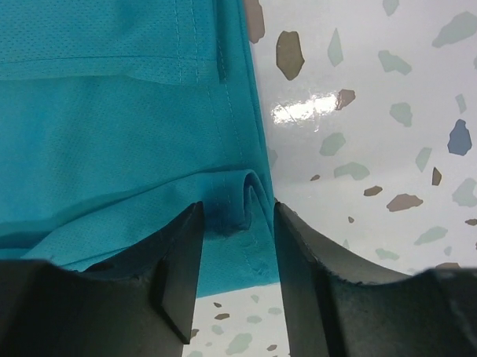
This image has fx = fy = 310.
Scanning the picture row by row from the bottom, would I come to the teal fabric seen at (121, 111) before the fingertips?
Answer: No.
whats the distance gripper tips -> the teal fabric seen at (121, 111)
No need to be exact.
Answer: 7 cm.
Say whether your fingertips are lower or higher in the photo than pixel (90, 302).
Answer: Higher.
